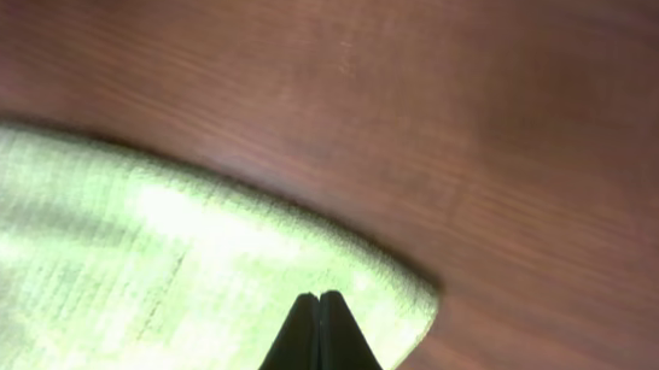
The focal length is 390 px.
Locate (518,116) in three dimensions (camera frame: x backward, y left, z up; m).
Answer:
(-0.193, -0.092, 0.034)

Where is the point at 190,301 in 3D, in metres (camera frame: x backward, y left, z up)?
(-0.221, 0.080, -0.067)

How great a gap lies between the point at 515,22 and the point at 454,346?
16.6 cm

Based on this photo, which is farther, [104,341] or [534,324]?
[104,341]

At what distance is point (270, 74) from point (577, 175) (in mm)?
161

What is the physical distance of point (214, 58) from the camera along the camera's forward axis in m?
0.205

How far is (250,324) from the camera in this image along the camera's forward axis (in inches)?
8.63

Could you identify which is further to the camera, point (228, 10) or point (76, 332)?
point (76, 332)

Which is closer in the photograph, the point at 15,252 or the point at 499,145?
the point at 499,145

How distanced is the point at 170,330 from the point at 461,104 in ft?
0.666

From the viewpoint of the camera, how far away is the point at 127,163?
0.216 metres

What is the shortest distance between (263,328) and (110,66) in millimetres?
169

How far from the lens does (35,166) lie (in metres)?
0.222

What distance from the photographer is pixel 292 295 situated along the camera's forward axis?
215 millimetres

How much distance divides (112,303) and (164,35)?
15.7 cm

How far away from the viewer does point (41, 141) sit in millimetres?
220

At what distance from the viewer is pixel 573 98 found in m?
0.190

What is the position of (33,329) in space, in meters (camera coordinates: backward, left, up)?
(-0.234, 0.183, -0.090)

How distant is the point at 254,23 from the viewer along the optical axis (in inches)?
7.91

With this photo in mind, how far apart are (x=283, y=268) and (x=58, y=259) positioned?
138mm

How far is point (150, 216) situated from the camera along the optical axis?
0.218 m
